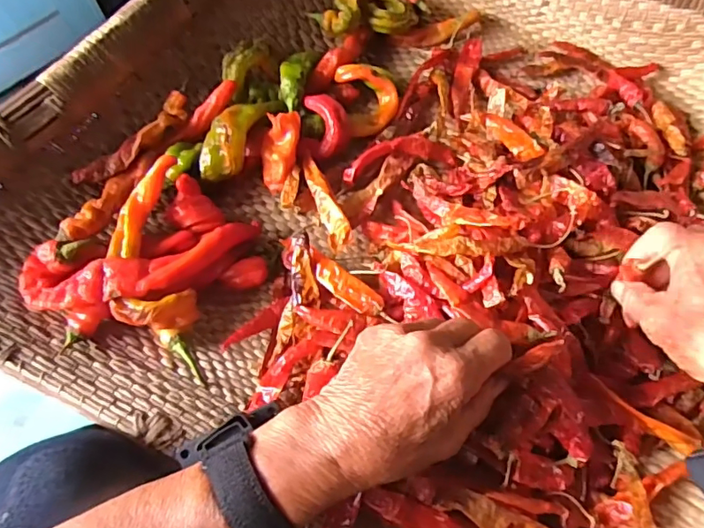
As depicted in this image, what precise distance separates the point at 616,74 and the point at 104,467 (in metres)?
0.556

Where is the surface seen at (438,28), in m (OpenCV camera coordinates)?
(0.092, -0.250, 0.556)

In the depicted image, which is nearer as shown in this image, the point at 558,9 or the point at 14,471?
the point at 14,471

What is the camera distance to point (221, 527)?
0.818 ft

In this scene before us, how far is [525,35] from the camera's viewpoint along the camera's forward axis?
58.5 cm

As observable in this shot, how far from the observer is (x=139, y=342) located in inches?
15.96

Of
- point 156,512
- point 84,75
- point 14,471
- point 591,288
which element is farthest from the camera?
point 84,75

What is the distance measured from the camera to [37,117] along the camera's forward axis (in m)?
0.414

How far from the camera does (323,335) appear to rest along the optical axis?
0.371 metres

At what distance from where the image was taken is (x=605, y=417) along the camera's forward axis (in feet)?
1.088

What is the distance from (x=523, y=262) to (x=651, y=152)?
0.635 ft

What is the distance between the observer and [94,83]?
0.432 m

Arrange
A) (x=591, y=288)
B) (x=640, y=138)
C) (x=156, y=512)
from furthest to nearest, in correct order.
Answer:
1. (x=640, y=138)
2. (x=591, y=288)
3. (x=156, y=512)

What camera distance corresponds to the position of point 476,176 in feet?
1.405

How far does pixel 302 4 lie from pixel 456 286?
36.4 centimetres

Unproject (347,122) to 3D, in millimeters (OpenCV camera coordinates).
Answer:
(-4, -127, 470)

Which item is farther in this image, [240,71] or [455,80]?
[455,80]

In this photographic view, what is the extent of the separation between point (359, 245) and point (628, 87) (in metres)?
0.307

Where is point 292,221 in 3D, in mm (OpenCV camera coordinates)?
(-53, -38, 468)

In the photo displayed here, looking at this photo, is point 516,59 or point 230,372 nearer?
point 230,372

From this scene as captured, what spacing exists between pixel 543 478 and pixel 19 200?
0.436m

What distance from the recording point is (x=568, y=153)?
423 millimetres

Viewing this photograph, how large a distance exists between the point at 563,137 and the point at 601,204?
8.8cm
